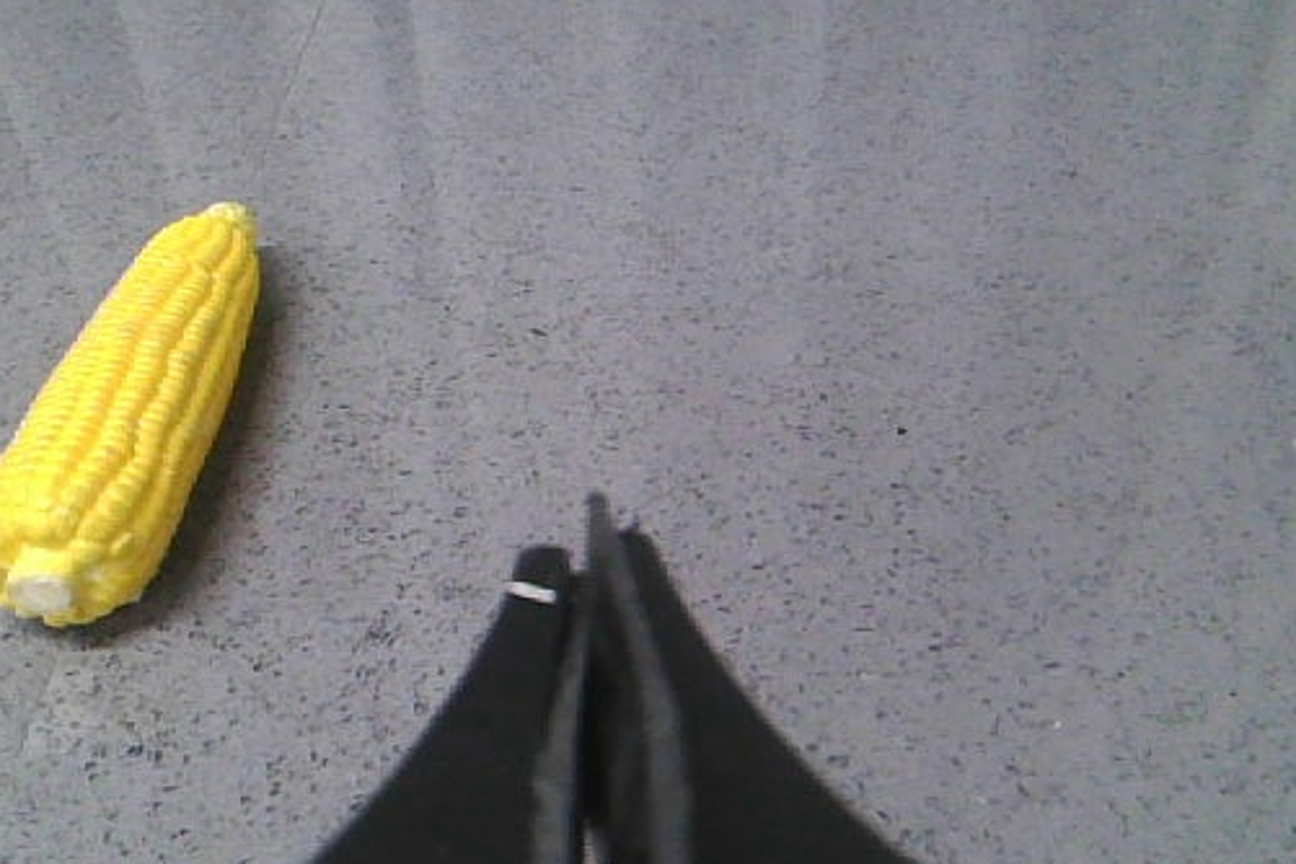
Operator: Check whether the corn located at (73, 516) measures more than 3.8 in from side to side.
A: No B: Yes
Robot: A: No
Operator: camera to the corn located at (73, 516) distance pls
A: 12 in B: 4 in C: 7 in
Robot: A: 12 in
